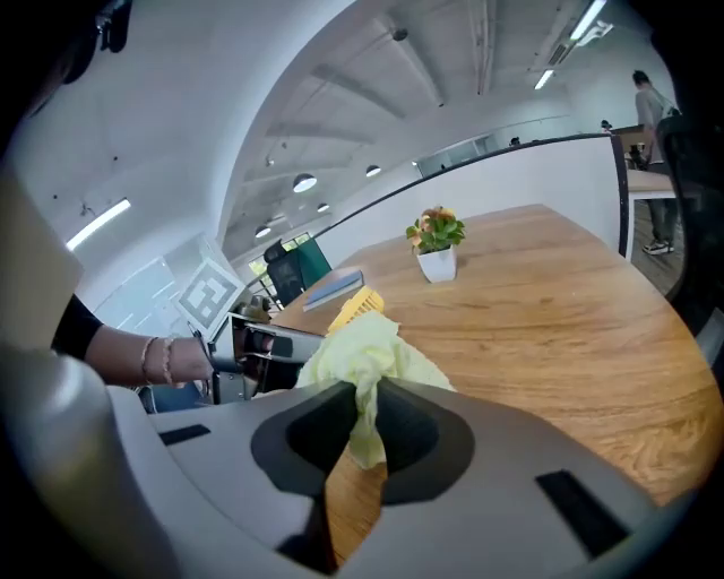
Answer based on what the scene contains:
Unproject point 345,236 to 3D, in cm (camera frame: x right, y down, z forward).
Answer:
(-13.9, -37.5, 111.9)

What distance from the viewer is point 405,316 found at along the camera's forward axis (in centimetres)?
29.4

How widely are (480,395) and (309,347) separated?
0.173m

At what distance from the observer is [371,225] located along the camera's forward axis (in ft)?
3.186

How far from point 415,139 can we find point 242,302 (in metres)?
6.071

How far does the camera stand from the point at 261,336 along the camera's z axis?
15.5 cm

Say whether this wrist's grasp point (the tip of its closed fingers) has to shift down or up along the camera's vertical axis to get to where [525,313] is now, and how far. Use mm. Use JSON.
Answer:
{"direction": "up", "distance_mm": 25}

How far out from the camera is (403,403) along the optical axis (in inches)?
2.93

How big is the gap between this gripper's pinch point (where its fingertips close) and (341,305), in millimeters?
356

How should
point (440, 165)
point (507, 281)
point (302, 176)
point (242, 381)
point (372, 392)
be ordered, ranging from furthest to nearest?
point (440, 165)
point (302, 176)
point (507, 281)
point (242, 381)
point (372, 392)

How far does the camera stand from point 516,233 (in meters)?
0.358

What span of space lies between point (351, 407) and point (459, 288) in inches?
10.87

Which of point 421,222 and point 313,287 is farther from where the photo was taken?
point 313,287

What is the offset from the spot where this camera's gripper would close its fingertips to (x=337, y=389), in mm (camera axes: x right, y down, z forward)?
(-9, 0, -20)

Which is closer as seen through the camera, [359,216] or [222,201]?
[359,216]

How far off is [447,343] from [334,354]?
6.42 inches

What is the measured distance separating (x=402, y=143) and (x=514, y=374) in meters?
6.160

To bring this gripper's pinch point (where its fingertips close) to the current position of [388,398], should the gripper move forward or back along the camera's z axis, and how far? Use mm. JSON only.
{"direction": "back", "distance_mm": 21}

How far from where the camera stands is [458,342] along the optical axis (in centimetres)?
19.9

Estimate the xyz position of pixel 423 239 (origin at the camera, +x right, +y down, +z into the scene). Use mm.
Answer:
(100, -93, 283)

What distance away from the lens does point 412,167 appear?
14.848 feet

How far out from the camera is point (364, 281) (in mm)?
538

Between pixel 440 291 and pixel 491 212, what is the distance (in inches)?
24.28

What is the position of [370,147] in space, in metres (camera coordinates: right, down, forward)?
(0.138, -4.656, 4.531)

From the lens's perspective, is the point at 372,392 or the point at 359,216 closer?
the point at 372,392

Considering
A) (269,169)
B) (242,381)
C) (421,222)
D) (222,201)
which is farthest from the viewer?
(269,169)

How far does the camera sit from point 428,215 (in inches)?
11.67
